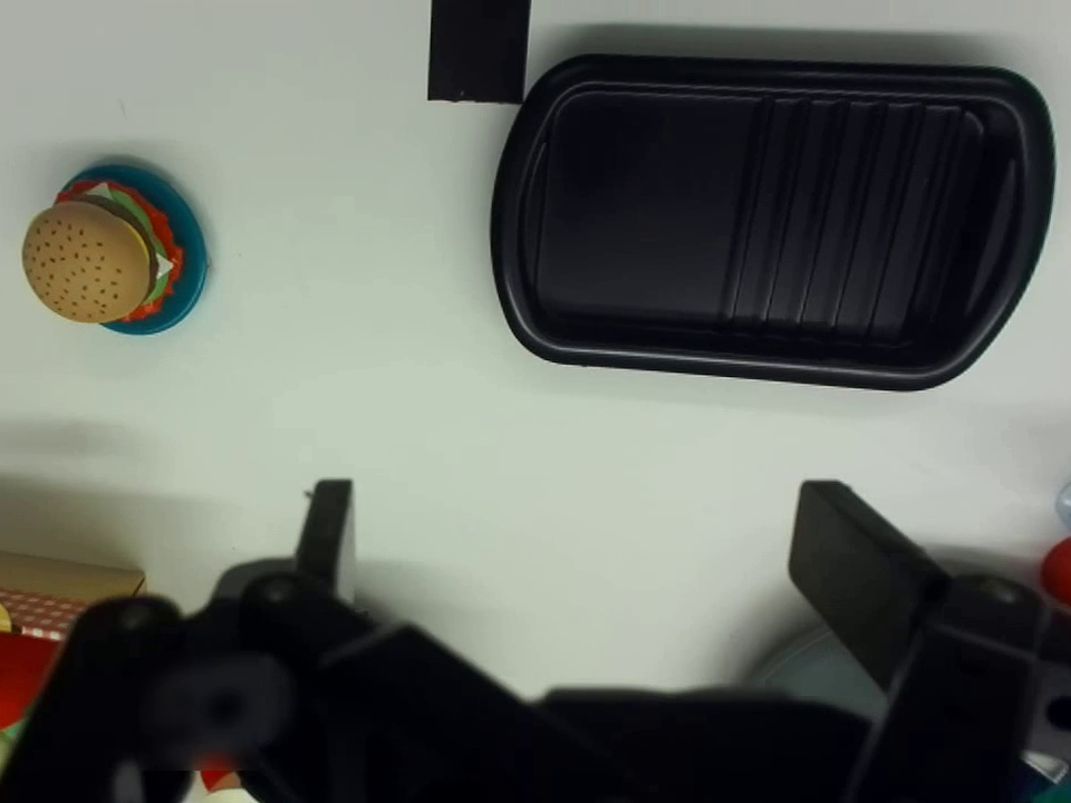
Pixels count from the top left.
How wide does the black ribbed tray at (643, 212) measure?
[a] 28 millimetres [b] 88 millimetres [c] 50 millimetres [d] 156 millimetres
d
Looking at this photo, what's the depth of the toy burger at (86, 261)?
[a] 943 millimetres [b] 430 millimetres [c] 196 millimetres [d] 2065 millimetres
b
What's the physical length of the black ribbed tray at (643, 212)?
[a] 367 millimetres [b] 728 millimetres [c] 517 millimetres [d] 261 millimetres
d
